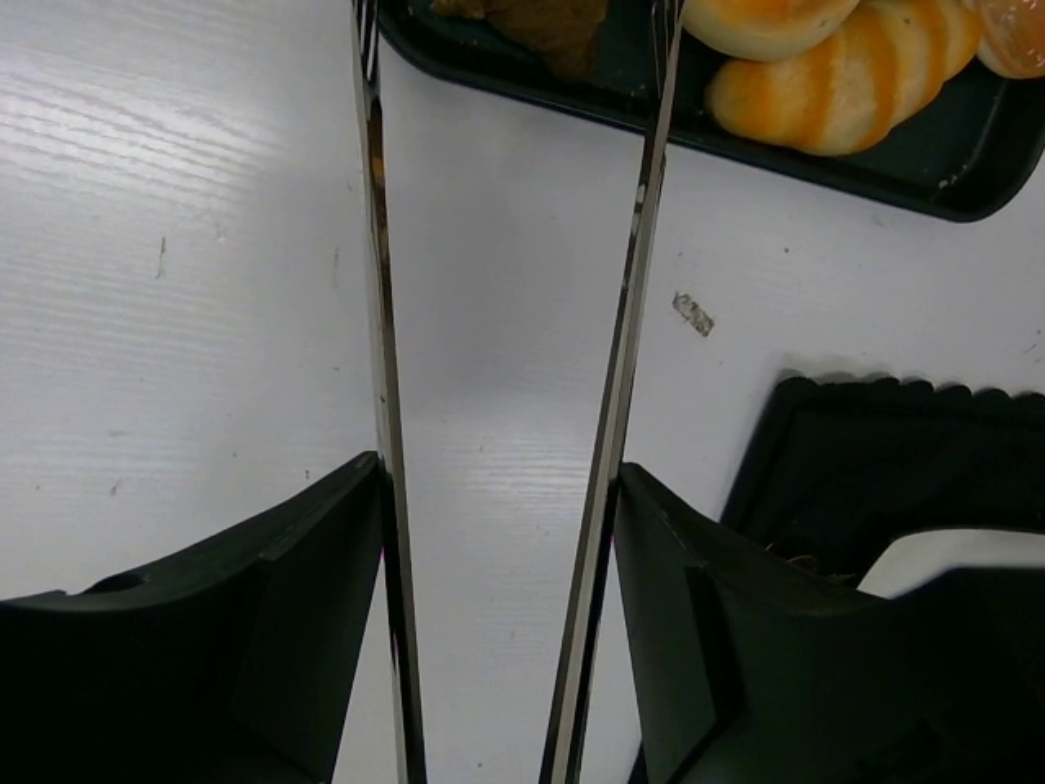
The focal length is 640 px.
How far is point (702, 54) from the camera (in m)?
0.28
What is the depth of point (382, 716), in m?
0.36
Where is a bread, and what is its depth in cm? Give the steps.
Position in the image: (768, 31)
Endpoints: (686, 31), (835, 31)
Size in pixels = 835 - 686 = 149 px
True size ≈ 5.4 cm
Distance from the camera = focal length * true size / size in pixels = 640 * 5.4 / 149 = 23.2 cm
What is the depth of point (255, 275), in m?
0.26
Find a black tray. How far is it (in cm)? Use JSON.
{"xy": [959, 172], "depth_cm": 34.1}
